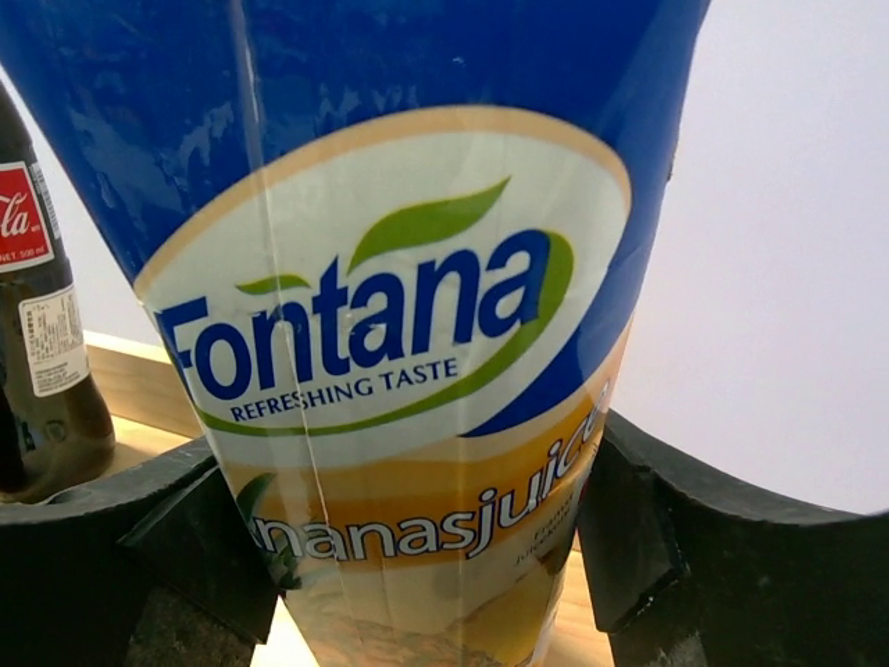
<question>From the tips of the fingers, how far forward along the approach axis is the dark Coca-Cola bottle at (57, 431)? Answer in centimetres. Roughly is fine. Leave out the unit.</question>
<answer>6</answer>
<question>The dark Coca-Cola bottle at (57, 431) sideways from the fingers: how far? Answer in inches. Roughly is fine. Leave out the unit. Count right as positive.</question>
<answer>-8</answer>
